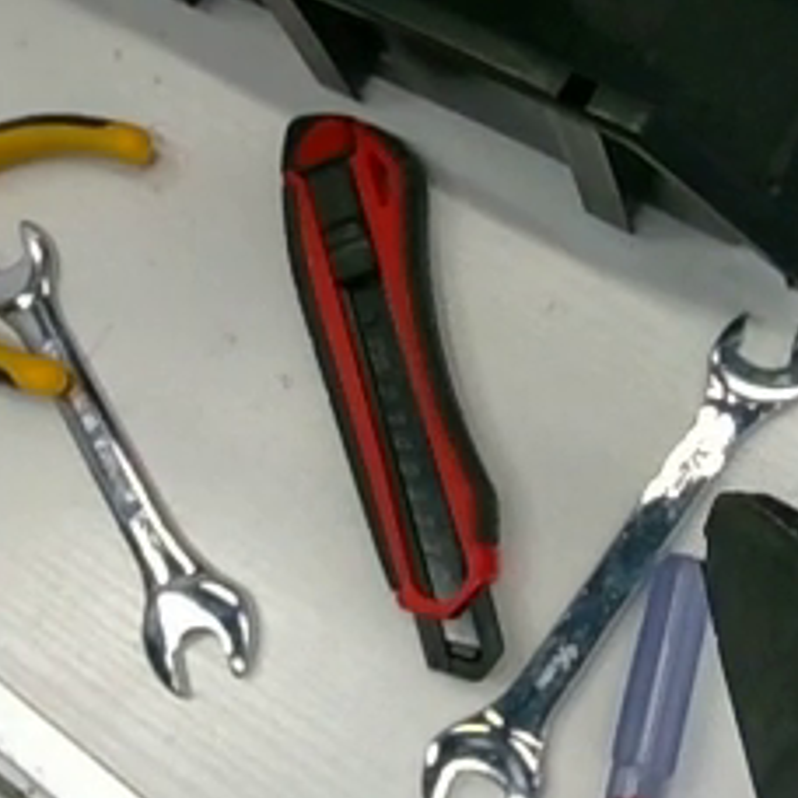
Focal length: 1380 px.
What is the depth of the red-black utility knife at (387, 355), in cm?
36.5
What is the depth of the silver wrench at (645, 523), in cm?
33.8
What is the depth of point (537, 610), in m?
0.342
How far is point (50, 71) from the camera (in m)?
0.437
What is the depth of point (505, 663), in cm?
34.1
